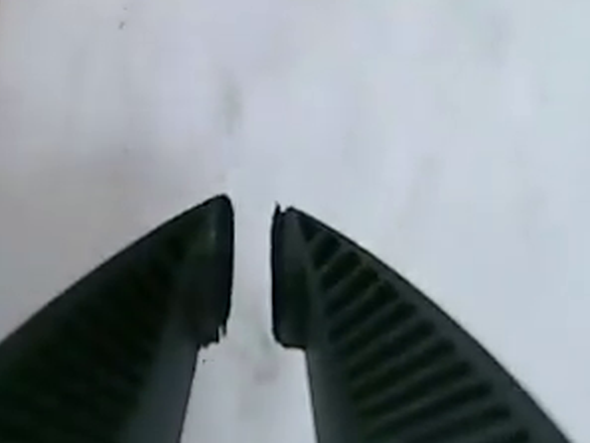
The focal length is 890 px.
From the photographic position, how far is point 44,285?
159 millimetres

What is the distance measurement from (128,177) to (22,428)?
0.075 m

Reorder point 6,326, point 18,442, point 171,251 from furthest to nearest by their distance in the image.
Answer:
point 6,326 > point 171,251 > point 18,442

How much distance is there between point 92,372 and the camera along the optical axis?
103 mm

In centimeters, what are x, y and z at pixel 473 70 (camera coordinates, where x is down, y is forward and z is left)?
(-3.0, 17.4, -3.5)

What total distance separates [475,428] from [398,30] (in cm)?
9.7

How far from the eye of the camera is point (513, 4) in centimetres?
17.6

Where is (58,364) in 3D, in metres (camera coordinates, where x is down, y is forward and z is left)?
(0.016, 0.104, 0.027)

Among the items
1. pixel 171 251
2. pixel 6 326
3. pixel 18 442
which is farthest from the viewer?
pixel 6 326

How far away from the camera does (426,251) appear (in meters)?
0.169

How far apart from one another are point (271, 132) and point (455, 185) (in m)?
0.037

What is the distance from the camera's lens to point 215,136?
0.545 ft

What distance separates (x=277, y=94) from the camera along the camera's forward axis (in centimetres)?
16.8

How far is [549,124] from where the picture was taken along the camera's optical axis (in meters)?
0.173

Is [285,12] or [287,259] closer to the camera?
[287,259]

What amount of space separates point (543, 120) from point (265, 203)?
0.187 feet

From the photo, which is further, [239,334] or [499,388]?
[239,334]

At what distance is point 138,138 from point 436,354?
0.079 meters

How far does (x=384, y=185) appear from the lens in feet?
0.556

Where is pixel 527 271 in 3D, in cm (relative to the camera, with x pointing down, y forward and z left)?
(0.9, 17.1, -4.4)

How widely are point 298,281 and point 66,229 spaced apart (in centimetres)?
5.5

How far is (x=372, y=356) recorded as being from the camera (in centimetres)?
10.7

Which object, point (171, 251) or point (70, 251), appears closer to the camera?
point (171, 251)
